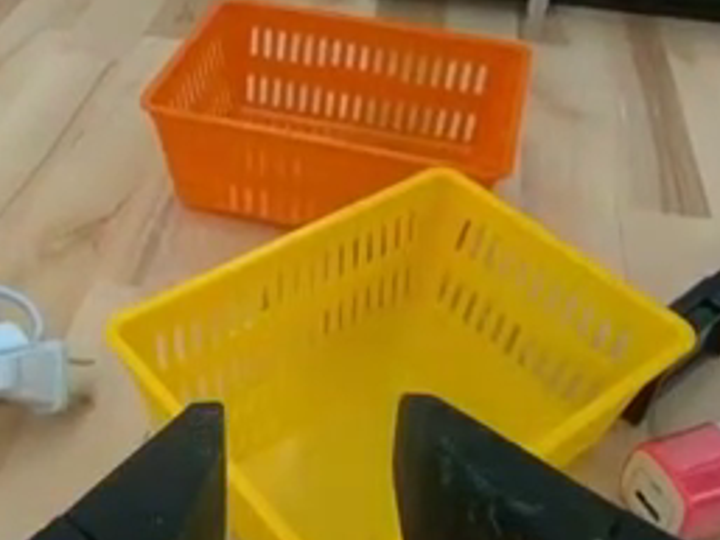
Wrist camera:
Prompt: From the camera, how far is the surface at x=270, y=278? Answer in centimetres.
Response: 31.2 cm.

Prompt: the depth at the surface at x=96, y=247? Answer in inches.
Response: 15.1 in.

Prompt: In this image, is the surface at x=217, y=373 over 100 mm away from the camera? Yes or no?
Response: Yes.

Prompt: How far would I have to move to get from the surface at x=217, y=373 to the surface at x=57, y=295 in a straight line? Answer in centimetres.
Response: 9.1 cm.

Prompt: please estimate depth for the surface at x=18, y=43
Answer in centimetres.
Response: 51.2 cm.

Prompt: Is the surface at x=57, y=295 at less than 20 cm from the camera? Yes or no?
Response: No.

